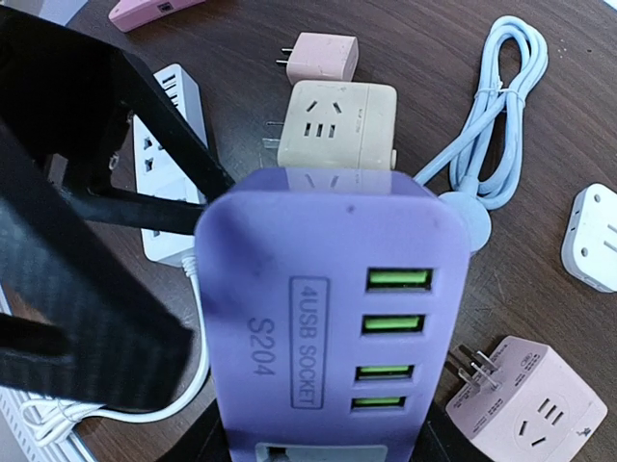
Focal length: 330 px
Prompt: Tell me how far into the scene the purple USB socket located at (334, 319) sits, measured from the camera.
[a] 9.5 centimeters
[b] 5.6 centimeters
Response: b

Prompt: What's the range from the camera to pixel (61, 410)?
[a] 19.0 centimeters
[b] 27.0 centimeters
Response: a

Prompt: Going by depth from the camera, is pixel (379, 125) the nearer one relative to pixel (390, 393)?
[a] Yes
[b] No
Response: b

